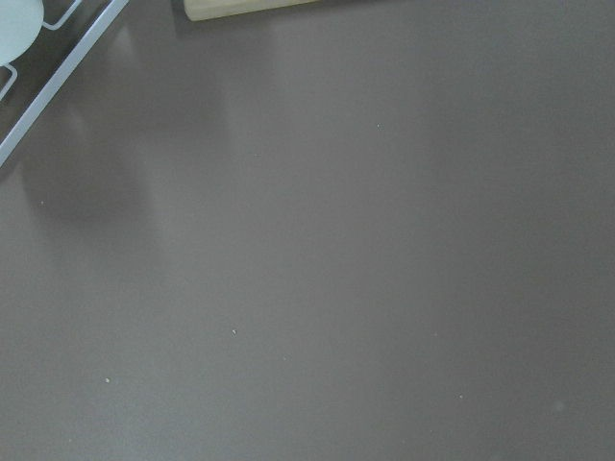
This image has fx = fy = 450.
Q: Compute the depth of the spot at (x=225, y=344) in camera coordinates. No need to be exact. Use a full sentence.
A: The camera's distance to the spot at (x=225, y=344) comes out to 358 mm.
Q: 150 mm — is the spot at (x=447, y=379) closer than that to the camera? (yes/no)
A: No.
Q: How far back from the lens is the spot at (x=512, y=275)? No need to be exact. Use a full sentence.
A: The range from the camera to the spot at (x=512, y=275) is 354 mm.
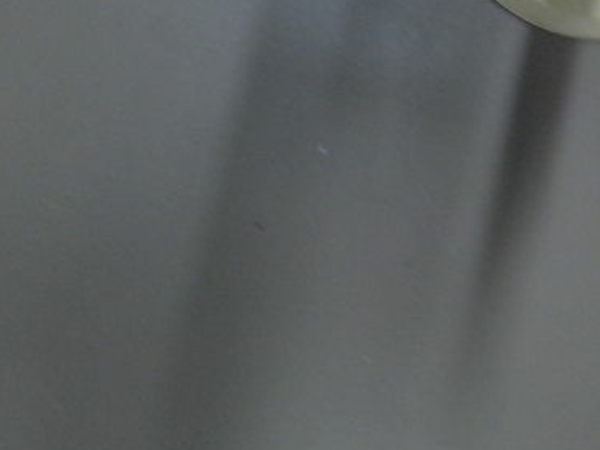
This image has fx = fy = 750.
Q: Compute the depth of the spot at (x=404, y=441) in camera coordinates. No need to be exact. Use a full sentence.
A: The camera's distance to the spot at (x=404, y=441) comes out to 324 mm.
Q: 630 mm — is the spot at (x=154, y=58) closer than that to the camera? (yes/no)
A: Yes.
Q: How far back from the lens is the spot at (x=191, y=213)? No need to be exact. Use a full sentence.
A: The range from the camera to the spot at (x=191, y=213) is 334 mm.
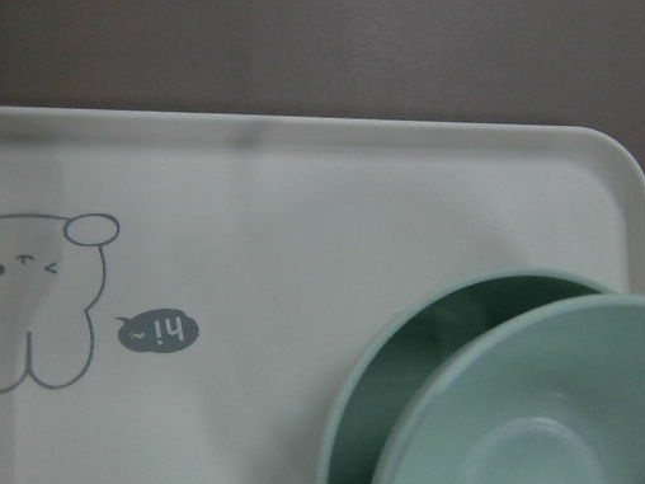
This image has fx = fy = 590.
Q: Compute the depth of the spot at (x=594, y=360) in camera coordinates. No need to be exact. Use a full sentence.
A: The camera's distance to the spot at (x=594, y=360) comes out to 185 mm.
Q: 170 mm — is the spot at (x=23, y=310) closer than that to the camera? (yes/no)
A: No.
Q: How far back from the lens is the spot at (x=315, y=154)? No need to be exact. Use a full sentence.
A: The range from the camera to the spot at (x=315, y=154) is 235 mm.
